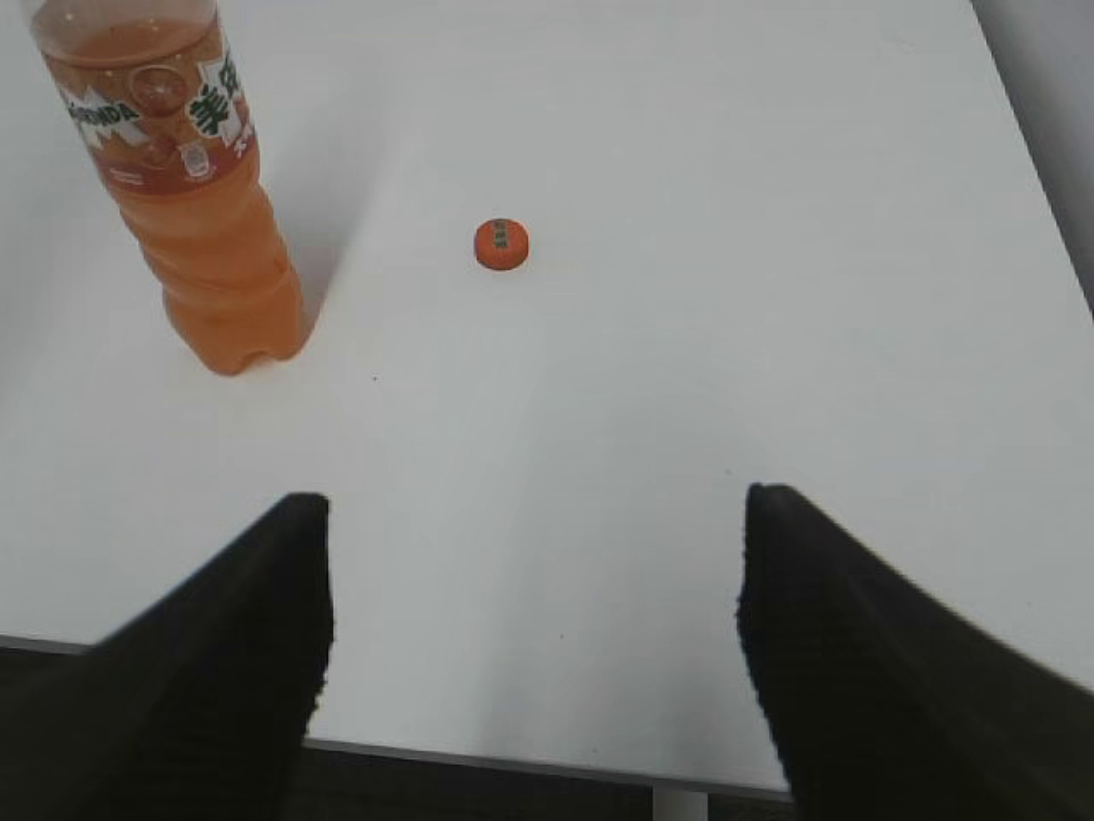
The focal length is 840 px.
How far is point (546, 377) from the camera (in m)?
0.420
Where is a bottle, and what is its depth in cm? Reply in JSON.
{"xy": [180, 189], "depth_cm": 32.3}
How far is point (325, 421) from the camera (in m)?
0.398
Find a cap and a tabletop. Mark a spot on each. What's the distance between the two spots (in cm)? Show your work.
Cap: pixel (501, 243), depth ≈ 45.2 cm
Tabletop: pixel (718, 257), depth ≈ 47.5 cm
Difference in the image plane ≈ 12.2 cm
Depth difference = 47.5 − 45.2 = 2.3 cm
Distance = √(difference in the image plane² + depth difference²) = √(12.2² + 2.3²) = 12.4 cm
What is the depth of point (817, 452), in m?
0.400
